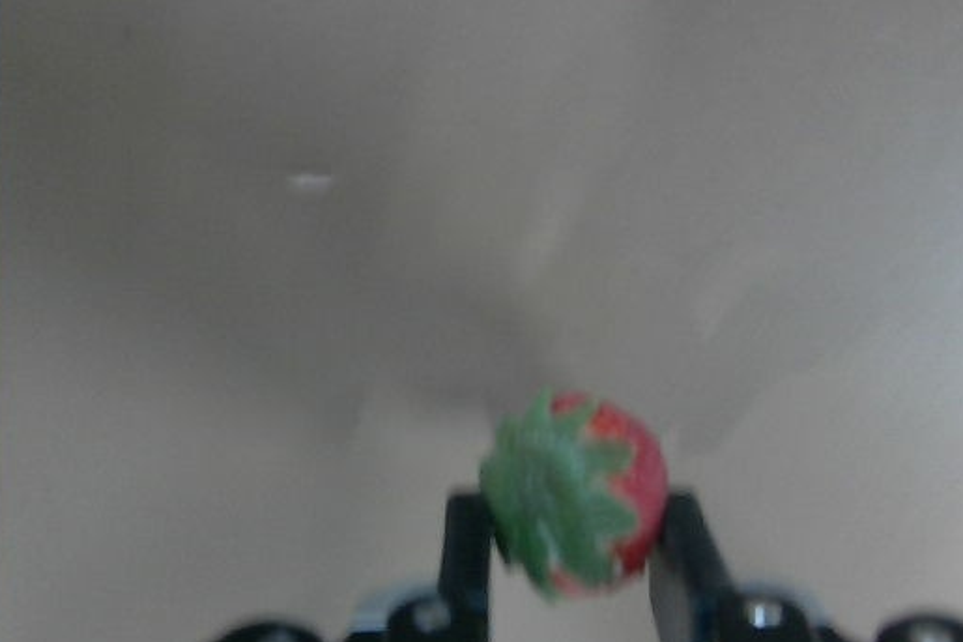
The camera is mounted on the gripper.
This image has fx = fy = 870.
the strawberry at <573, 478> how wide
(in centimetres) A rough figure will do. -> about 3 centimetres
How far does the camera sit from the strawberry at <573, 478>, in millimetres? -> about 137 millimetres
